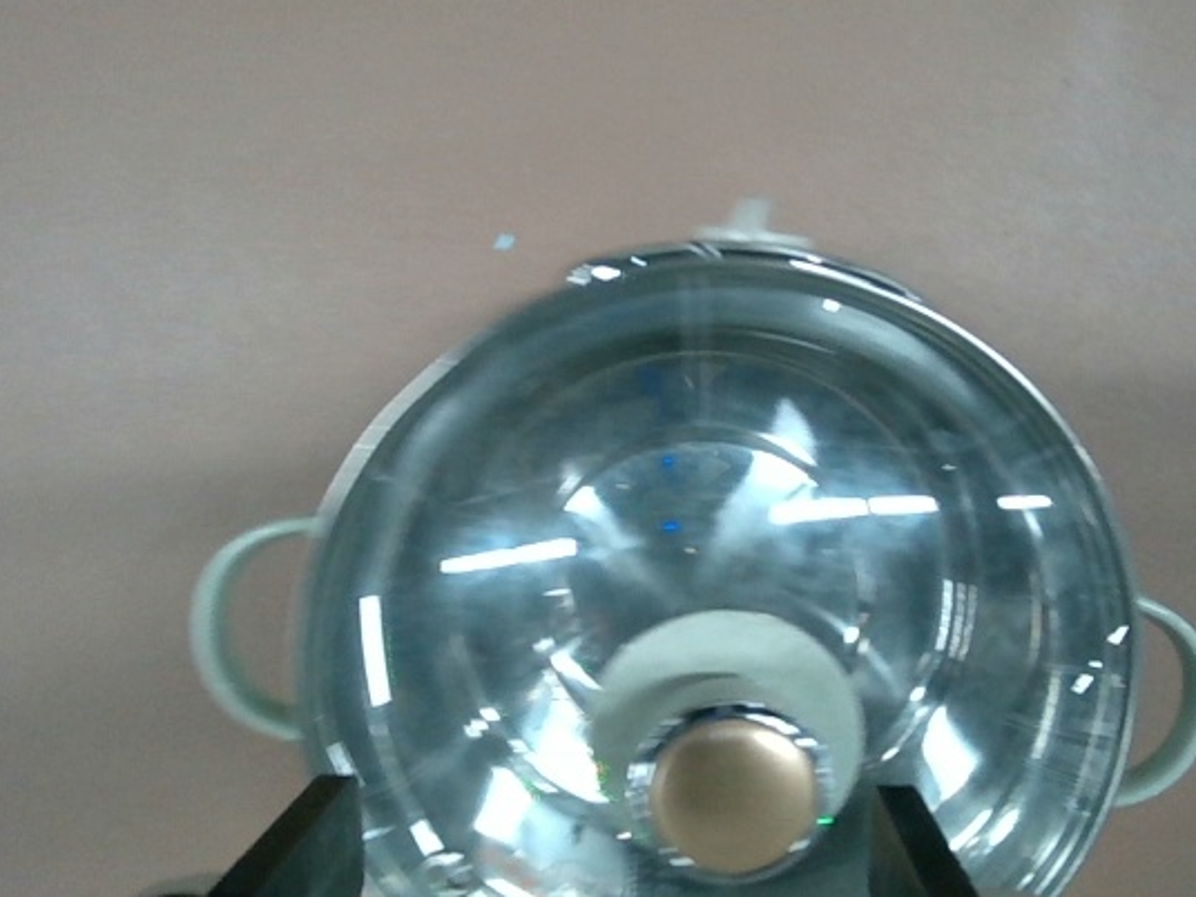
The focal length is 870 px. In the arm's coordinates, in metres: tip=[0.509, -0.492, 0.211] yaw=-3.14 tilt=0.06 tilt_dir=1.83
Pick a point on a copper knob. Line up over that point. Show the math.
Copper knob: pixel (735, 793)
Spot straight below the gripper: (625, 749)
Offset right in the picture ≈ 0.024 m
Offset up in the picture ≈ -0.005 m
Picture right, in the arm's axes = (cos(yaw), sin(yaw)) = (cos(-3.14), sin(-3.14)) = (-1.000, -0.002)
Picture up, in the arm's axes = (-sin(yaw), cos(yaw)) = (0.002, -1.000)
Move = offset right * picture right + offset up * picture up = 0.024 * (-1.000, -0.002) + (-0.005) * (0.002, -1.000) = (-0.024, 0.005) m
New position = tip + move = (0.509, -0.492) + (-0.024, 0.005) = (0.485, -0.487) m
Distance to move = sqrt((-0.024)^2 + 0.005^2) = 0.025 m
Lined up already (within 0.02 m)? 0.025 >= 0.02, so no
